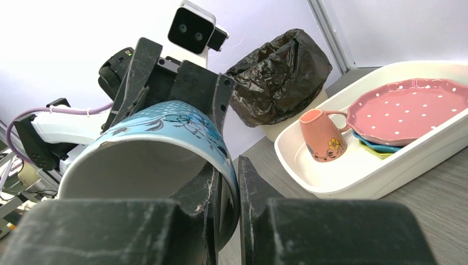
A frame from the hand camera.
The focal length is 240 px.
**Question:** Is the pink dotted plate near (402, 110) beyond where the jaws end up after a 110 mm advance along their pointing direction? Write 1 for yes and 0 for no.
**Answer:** 1

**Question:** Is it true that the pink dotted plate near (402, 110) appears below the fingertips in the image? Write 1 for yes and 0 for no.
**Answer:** 0

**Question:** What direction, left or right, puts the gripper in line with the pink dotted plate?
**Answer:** right

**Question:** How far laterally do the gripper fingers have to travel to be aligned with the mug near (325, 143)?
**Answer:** 195 mm to the right

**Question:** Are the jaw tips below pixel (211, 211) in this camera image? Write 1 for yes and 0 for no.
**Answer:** 0

